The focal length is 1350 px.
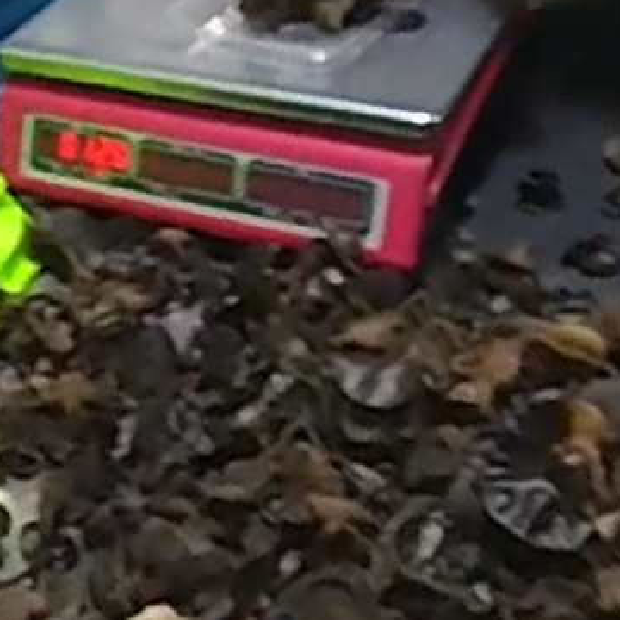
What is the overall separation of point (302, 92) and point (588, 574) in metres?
0.42

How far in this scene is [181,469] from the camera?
0.65 meters

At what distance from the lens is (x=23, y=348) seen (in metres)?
0.74

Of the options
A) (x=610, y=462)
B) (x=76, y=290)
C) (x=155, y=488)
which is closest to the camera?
(x=610, y=462)

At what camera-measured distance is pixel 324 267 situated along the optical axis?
31.04 inches

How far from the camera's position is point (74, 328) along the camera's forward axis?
0.76m

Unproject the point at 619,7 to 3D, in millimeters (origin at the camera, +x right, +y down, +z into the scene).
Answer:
(260, -255, 1141)

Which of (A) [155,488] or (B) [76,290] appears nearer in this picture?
(A) [155,488]

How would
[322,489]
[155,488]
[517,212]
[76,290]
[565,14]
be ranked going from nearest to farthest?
[322,489] < [155,488] < [76,290] < [517,212] < [565,14]

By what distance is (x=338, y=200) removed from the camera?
804 millimetres

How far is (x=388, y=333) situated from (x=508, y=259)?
0.15 m

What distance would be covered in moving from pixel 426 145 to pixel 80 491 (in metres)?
0.28

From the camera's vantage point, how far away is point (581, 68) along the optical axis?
3.823 ft

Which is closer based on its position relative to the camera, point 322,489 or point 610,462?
point 610,462

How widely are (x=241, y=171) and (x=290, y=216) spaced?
1.56 inches

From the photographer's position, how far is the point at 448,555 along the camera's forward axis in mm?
501

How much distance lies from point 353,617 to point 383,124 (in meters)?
0.34

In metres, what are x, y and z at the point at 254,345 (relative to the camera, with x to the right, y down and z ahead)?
(-0.031, 0.019, 0.750)

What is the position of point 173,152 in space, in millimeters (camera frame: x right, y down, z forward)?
(-84, -97, 825)

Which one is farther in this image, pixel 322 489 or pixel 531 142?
pixel 531 142

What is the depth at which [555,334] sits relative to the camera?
54.0 cm

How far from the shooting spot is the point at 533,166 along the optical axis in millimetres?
898

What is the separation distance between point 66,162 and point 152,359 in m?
0.20
